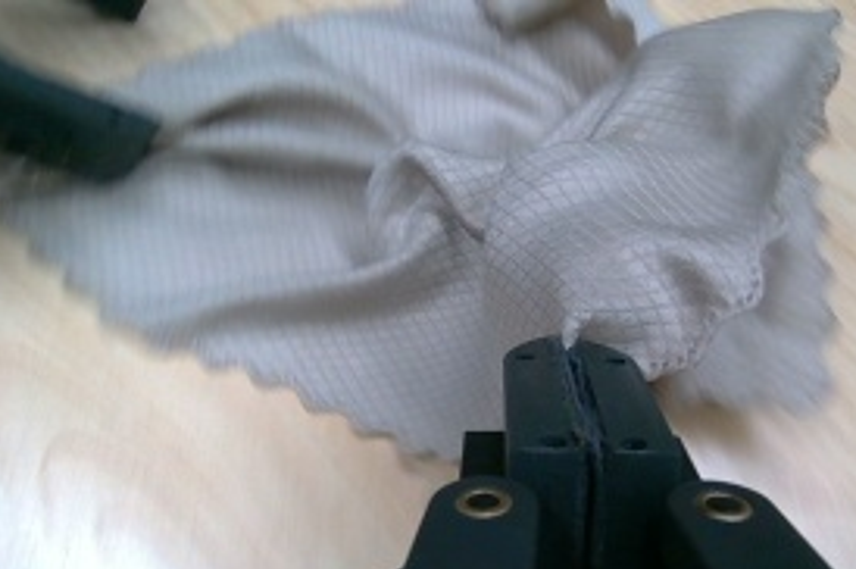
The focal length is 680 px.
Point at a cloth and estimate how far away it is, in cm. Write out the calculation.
Pixel: (442, 182)
Endpoints: (7, 218), (816, 236)
Size in the image = √((816 − 7)² + (236 − 218)²) = 809 px
Actual size ≈ 21.9 cm
Distance = focal length × actual size ÷ size in the image = 680 × 21.9 ÷ 809 = 18.4 cm
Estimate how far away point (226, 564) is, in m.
0.145
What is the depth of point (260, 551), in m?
0.147
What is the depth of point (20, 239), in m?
0.171
